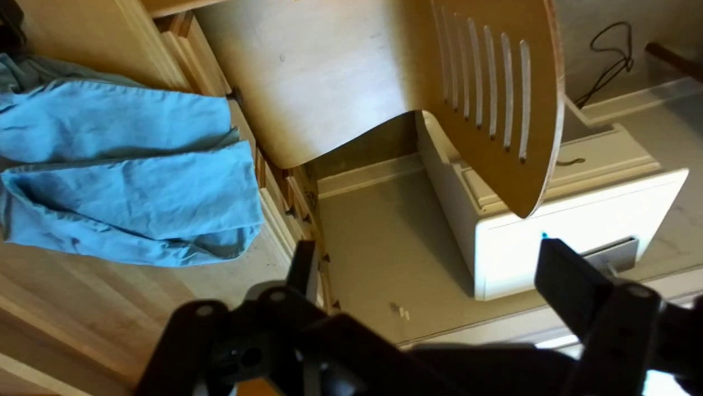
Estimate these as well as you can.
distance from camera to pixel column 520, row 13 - 43 centimetres
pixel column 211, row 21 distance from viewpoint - 78 centimetres
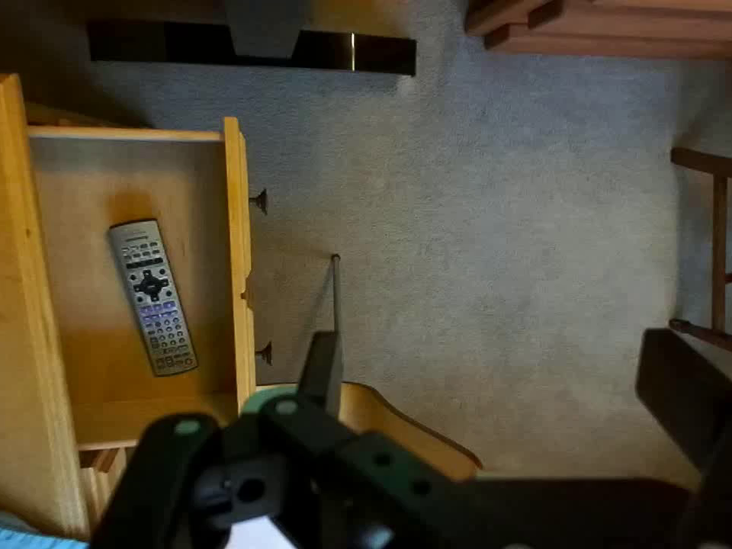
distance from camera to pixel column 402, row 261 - 135 centimetres
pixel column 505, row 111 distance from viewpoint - 132 centimetres
